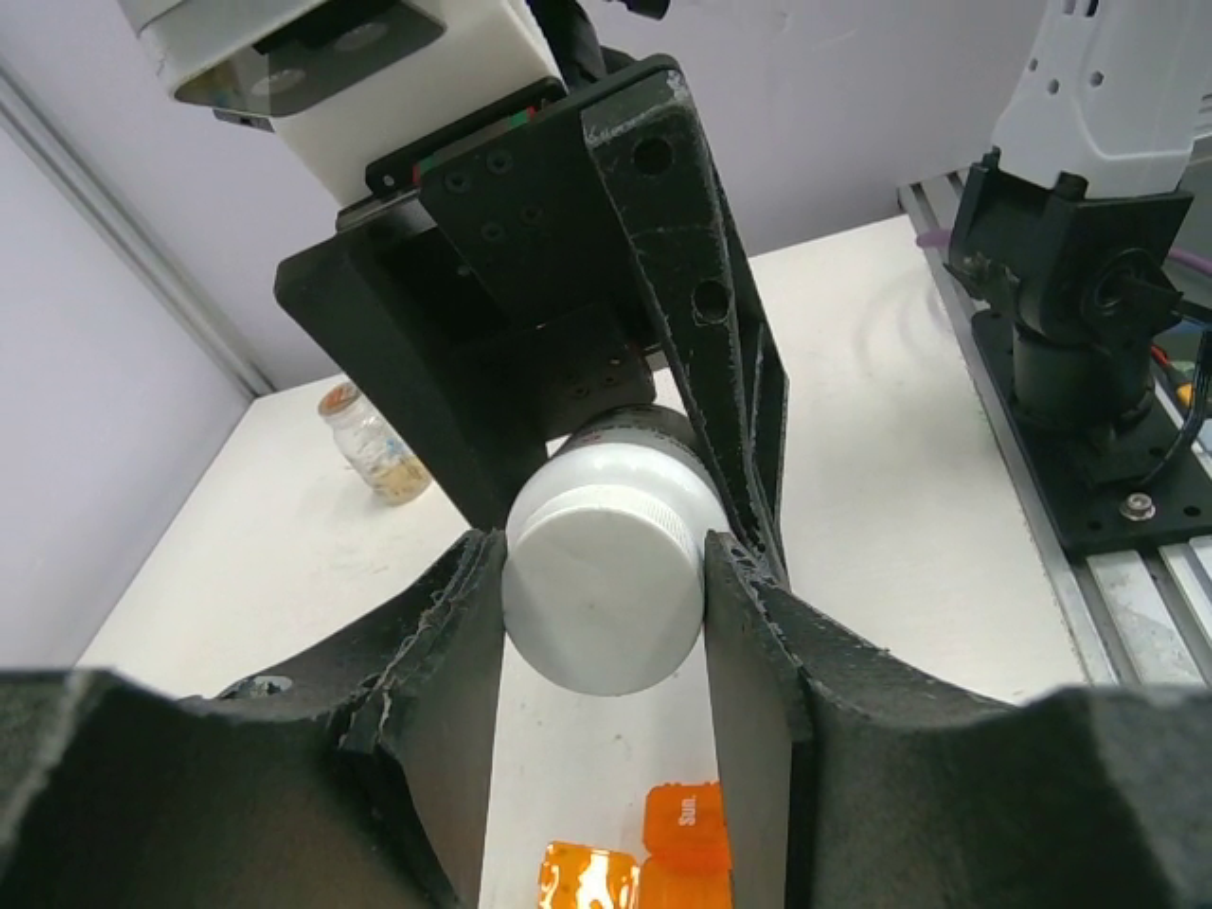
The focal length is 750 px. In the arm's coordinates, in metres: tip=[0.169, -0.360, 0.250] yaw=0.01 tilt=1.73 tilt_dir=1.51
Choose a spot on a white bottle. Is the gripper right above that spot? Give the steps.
White bottle: at (608, 529)
Where the gripper would land: (607, 551)
Error right in the image ~ 0.006 m
Error up in the image ~ -0.008 m (as if seen from straight overhead; perspective puts the point's pixel above the landing spot)
Image right, in the arm's axes = (cos(yaw), sin(yaw)) = (cos(0.01), sin(0.01)) = (1.000, 0.010)
Image up, in the arm's axes = (-sin(yaw), cos(yaw)) = (-0.010, 1.000)
Move = error right * image right + error up * image up = 0.006 * (1.000, 0.010) + (-0.008) * (-0.010, 1.000) = (0.006, -0.008) m
Target = tip + move = (0.169, -0.360) + (0.006, -0.008) = (0.175, -0.368) m
Distance to move = sqrt(0.006**2 + (-0.008)**2) = 0.010 m
Lined up (within 0.02 m)? 0.010 < 0.02, so yes
